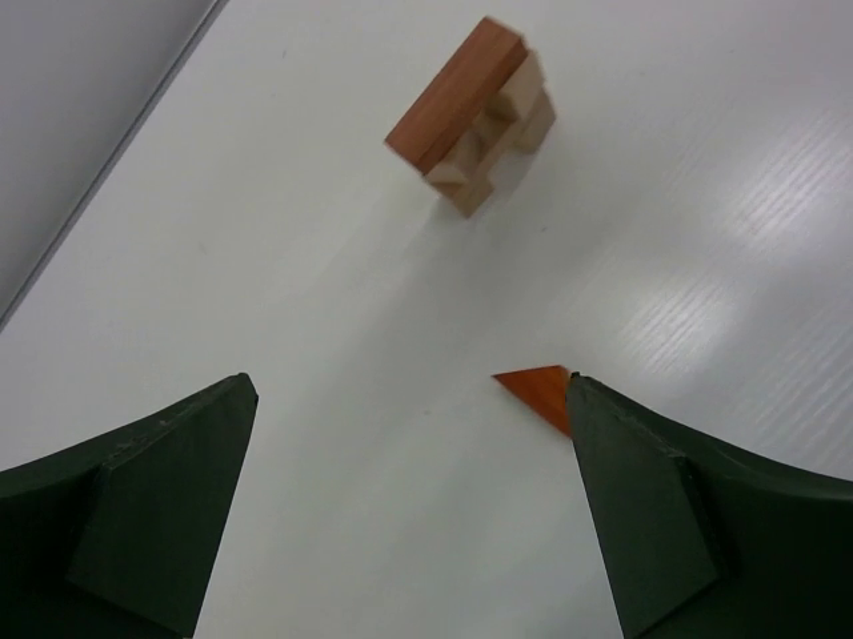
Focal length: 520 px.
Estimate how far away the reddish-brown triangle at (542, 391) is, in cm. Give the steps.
Physical size ≈ 2.9 cm
Opposite edges: (530, 407), (562, 367)
Size in pixels = √((562 - 530)² + (407 - 367)²) = 51 px
Distance = focal length · physical size / size in pixels = 520 · 2.9 / 51 = 29.6 cm
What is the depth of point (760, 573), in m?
0.061
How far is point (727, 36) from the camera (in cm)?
31.6
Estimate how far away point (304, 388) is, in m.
0.395
